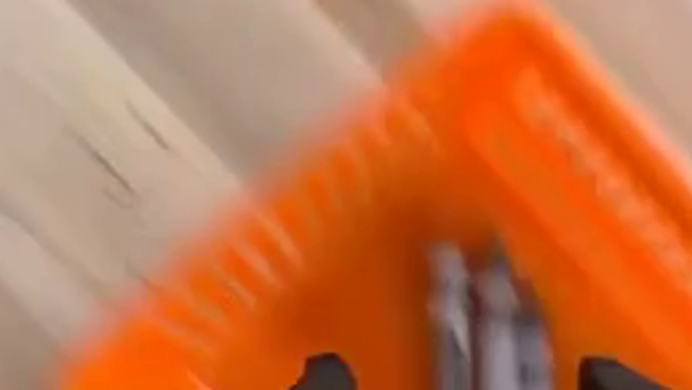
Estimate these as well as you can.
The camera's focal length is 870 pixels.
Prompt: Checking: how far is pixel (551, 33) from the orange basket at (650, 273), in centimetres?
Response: 6.2 cm

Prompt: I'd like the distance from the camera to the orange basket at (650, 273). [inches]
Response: 7.4 in

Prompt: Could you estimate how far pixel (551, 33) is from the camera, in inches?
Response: 6.4 in

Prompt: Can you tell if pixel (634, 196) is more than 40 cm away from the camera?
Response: no

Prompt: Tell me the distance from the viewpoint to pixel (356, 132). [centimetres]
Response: 15.7 cm

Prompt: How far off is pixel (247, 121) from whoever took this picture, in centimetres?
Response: 21.4 cm

